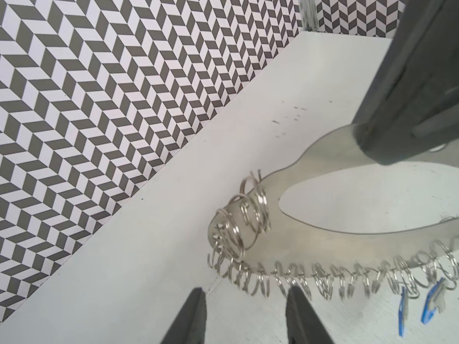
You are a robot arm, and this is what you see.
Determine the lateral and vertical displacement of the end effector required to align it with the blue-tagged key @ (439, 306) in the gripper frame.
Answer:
right 20.6 centimetres and down 16.4 centimetres
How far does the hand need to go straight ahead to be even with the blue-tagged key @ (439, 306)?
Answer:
about 10.3 centimetres
